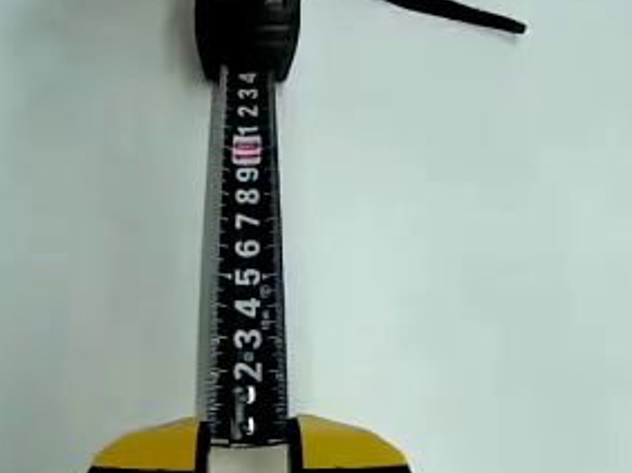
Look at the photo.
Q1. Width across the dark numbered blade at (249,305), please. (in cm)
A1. 2

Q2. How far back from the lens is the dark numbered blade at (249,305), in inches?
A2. 6

